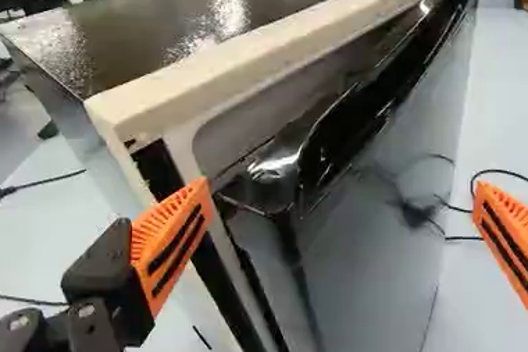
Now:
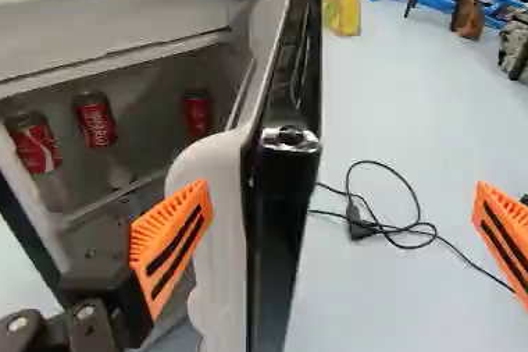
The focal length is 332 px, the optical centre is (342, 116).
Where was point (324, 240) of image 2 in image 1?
[479, 270]
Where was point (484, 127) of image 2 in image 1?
out of view
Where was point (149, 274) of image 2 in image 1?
on the gripper
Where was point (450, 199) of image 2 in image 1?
out of view
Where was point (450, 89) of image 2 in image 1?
out of view
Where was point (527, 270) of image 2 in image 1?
on the gripper
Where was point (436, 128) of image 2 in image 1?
out of view
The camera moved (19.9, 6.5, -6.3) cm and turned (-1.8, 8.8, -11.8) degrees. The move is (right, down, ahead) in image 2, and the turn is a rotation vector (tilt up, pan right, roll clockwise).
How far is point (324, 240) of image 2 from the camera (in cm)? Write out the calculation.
Match in image 1: (479, 270)
Lens distortion: small
Corrected for the turn = (479, 270) rotated by (1.8, -8.8, 11.8) degrees = (391, 270)
Disparity in x = 391 − 324 = 67 px
Pixels from centre = 391 − 342 = 49 px
Depth = (focal length × move right − pixels from centre × move ahead) ÷ disparity = (332 × 19.9 − 49 × (-6.3)) ÷ 67 = (6606.8 − (-308.7)) ÷ 67 = 6915.5 ÷ 67 = 103.2 cm
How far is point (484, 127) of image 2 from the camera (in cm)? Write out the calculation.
Match in image 1: out of view, so can't triangulate
Depth by eye ≈ 177.7 cm
